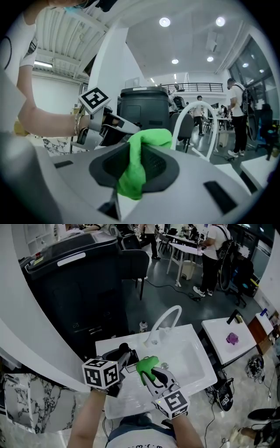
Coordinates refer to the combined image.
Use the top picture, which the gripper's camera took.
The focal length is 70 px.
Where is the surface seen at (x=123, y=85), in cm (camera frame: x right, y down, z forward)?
(-43.7, -85.2, 203.4)

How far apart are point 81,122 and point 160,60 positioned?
5.70 metres

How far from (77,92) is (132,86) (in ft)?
8.83

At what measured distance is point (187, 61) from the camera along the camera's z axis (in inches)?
132.97

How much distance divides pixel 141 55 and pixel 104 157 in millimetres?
5471

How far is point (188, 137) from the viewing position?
900mm

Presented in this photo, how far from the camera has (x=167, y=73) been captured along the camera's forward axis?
505.1 centimetres

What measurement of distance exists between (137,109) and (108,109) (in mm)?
479

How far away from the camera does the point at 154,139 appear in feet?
0.33

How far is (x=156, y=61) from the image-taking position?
13.642ft

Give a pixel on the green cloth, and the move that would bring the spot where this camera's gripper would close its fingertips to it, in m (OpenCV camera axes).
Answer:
[138,162], offset (0.009, 0.032, -0.013)

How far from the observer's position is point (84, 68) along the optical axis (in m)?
1.80

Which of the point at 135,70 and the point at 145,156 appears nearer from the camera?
the point at 145,156

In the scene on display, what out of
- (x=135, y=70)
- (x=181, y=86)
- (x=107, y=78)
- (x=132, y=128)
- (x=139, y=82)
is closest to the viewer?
(x=132, y=128)

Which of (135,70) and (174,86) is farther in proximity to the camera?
(174,86)

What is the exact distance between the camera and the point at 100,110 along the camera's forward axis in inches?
5.55

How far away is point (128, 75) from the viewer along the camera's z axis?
88.06 inches

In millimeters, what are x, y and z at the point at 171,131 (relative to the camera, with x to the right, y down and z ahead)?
(589, 335, 1026)
